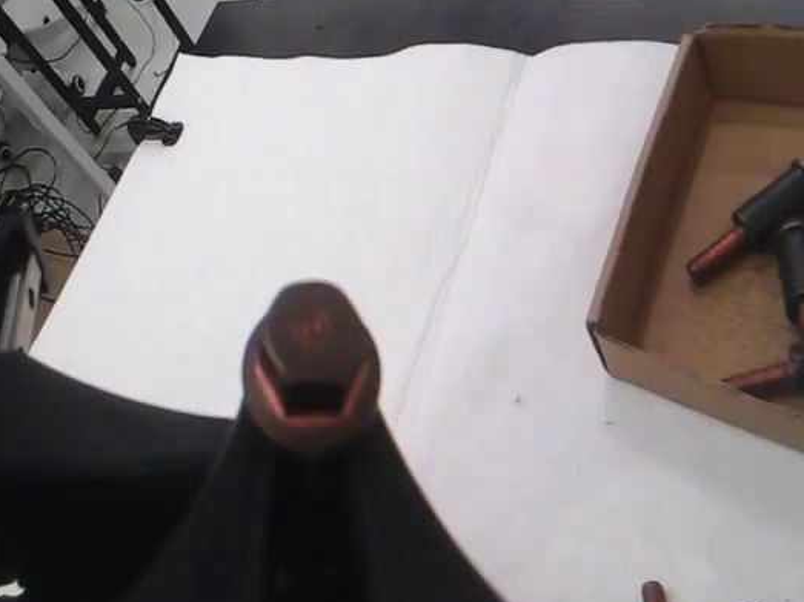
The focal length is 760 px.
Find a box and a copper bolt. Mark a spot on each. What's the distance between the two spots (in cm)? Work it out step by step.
Box: at (727, 131), depth ≈ 39.0 cm
Copper bolt: at (652, 599), depth ≈ 29.9 cm
Difference in the image plane ≈ 20.8 cm
Depth difference = 39.0 - 29.9 = 9.1 cm
Distance = sqrt(difference in the image plane^2 + depth difference^2) = sqrt(20.8^2 + 9.1^2) = 22.7 cm
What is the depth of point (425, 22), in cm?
56.0
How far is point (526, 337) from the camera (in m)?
0.387
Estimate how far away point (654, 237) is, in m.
0.370
